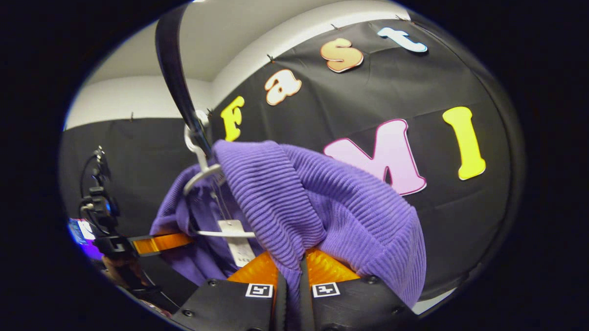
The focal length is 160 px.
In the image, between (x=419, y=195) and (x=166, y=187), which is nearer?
(x=419, y=195)

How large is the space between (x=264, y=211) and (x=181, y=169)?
1.218m

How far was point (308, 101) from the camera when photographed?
626 millimetres

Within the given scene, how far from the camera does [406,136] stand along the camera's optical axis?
39.8 centimetres

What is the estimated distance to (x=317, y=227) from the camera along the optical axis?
103 mm

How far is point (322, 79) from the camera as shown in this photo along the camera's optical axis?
59.1 cm

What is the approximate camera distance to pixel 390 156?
428 mm

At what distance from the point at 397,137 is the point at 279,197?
475 mm

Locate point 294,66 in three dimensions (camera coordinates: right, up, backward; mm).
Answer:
(5, 596, -679)

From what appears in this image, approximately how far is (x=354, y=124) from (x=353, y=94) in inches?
5.66

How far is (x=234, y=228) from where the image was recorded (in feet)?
0.531

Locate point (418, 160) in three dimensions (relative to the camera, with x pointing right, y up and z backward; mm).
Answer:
(385, 23, -378)

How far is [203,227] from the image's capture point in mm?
183

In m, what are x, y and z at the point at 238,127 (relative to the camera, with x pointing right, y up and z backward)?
(-0.336, 0.261, -0.882)

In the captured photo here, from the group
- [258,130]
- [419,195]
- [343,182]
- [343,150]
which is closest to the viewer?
[343,182]

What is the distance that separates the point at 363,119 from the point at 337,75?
263mm

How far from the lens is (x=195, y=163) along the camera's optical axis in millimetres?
1054

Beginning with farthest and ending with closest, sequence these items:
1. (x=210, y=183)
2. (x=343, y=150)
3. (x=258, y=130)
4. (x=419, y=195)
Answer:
(x=258, y=130), (x=343, y=150), (x=419, y=195), (x=210, y=183)

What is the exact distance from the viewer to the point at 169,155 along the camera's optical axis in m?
0.940

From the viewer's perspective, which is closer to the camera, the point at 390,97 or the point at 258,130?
the point at 390,97

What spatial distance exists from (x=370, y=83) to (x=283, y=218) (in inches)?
24.81

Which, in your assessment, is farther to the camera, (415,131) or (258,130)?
(258,130)

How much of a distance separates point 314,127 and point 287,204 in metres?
0.549
